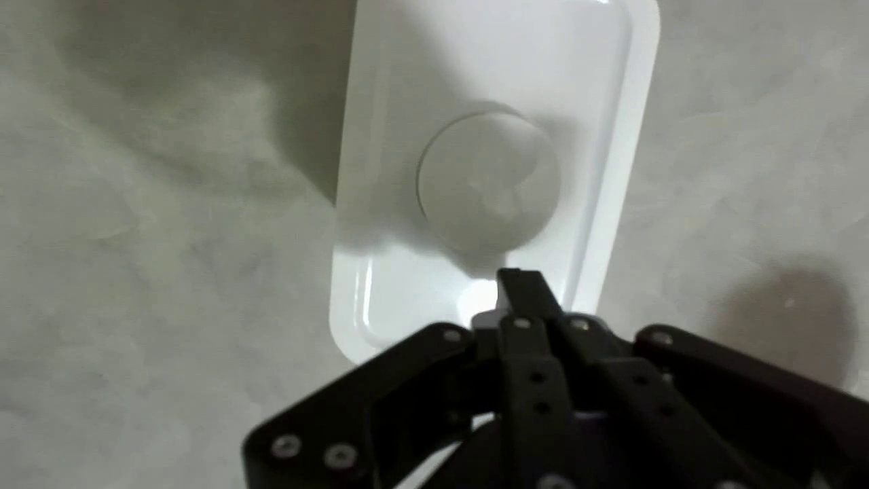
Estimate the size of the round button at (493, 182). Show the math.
True span ≈ 5.1 cm
Edge pixels: (417, 182), (559, 182)
Apparent span = 559 - 417 = 142 px
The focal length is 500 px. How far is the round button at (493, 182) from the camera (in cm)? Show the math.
Distance from the camera = focal length × true span / apparent span = 500 × 5.1 / 142 = 18.0 cm
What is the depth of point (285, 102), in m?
0.325
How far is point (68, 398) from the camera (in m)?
0.370
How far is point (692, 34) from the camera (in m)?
0.334
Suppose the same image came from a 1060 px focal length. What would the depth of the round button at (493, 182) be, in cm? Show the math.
Distance from the camera = focal length × true span / apparent span = 1060 × 5.1 / 142 = 38.1 cm
